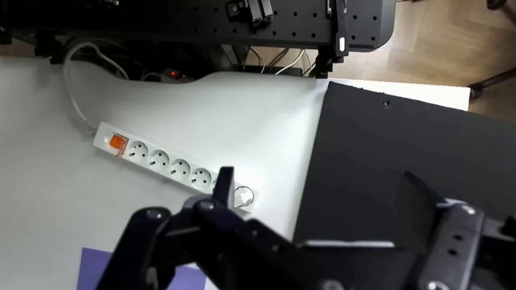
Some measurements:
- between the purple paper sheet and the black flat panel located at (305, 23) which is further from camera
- The purple paper sheet, by depth.
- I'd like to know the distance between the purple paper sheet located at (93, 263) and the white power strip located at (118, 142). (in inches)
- Looks like 10.4in.
